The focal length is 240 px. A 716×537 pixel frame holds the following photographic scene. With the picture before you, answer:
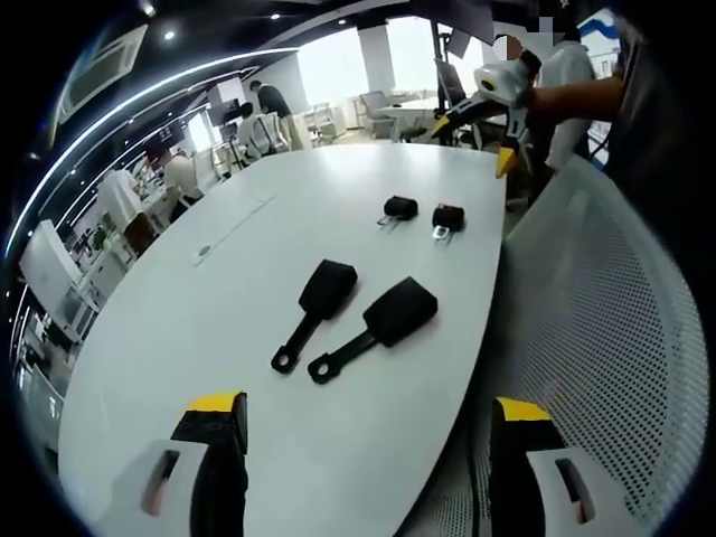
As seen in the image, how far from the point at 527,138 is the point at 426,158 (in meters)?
0.381

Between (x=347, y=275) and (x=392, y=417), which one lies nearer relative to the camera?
(x=392, y=417)

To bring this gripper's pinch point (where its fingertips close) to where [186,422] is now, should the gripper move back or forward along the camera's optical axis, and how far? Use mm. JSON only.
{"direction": "back", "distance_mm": 54}

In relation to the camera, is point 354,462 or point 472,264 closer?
point 354,462

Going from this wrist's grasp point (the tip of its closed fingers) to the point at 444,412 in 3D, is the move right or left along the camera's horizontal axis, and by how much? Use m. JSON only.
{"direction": "right", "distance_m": 0.071}

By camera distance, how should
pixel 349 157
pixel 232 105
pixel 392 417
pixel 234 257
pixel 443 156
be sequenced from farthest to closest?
1. pixel 232 105
2. pixel 349 157
3. pixel 443 156
4. pixel 234 257
5. pixel 392 417

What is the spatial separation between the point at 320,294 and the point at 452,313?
0.532ft

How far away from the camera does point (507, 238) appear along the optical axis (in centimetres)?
34.2

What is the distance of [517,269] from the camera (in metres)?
0.281

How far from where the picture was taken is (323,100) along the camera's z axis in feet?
10.985

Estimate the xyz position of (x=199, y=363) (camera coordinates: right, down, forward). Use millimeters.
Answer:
(-249, 117, 271)

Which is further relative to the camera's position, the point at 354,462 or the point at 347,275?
the point at 347,275

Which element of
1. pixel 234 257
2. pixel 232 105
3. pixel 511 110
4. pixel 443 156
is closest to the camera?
pixel 511 110

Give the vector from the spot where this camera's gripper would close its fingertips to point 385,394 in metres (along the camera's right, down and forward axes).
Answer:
(0.013, 0.054, 0.108)

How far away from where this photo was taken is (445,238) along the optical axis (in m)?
0.359

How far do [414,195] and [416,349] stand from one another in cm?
33.4

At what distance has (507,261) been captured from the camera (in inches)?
12.46

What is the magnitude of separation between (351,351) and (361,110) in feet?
14.764

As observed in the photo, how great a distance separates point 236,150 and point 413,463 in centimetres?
308.6

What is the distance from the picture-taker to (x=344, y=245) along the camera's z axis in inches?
15.13

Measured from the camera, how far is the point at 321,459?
184 mm

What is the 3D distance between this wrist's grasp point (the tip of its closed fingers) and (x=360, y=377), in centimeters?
13.1

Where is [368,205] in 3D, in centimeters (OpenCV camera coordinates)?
(-0.1, -15.7, 45.8)

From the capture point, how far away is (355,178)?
0.559 metres

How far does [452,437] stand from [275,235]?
0.445m

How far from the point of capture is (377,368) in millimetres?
243

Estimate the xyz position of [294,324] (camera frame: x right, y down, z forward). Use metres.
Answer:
(-0.096, 0.054, 0.295)
